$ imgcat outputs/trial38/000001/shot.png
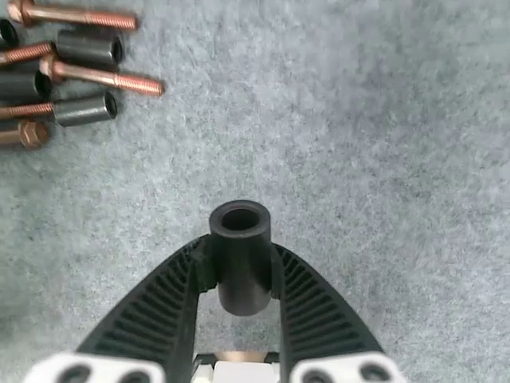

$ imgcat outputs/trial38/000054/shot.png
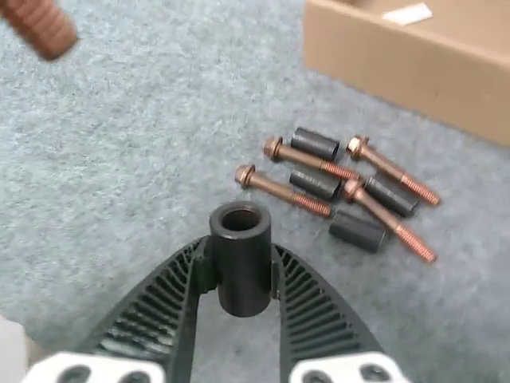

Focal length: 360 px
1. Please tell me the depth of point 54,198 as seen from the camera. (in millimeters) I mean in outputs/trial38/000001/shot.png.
I'd say 253 mm.
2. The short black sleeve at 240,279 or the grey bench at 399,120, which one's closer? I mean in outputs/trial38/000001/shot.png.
It looks like the short black sleeve is nearer.
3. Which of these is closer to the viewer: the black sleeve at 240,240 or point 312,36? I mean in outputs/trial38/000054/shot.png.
The black sleeve at 240,240 is closest.
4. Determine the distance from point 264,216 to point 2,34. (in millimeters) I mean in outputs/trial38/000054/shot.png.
Around 446 mm.
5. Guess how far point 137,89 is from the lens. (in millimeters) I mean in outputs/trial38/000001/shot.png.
233 mm from the camera.
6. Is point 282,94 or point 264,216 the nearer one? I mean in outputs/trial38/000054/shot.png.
Point 264,216 sits closer.
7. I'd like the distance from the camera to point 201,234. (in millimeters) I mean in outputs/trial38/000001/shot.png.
It's roughly 258 mm from the lens.
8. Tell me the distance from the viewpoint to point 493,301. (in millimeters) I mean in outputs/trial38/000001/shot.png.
Maybe 268 mm.
